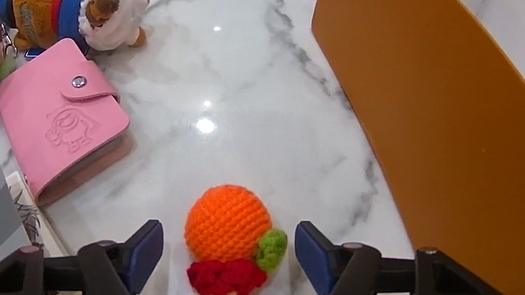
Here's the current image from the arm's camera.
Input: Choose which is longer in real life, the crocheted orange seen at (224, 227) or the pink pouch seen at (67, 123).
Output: the pink pouch
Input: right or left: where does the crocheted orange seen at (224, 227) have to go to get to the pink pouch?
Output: left
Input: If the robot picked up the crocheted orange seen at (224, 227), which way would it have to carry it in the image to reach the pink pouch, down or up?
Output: up
